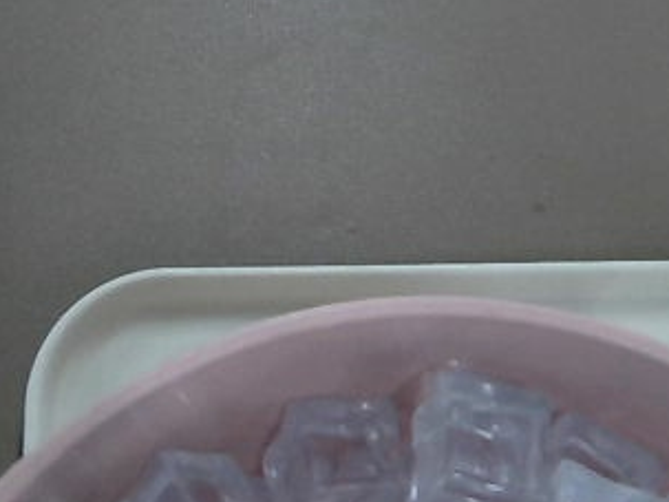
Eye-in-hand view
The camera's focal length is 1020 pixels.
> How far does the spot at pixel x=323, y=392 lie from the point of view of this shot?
19.7 cm
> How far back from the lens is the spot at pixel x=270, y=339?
18.1 cm
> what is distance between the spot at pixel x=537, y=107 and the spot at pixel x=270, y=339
15.8 cm
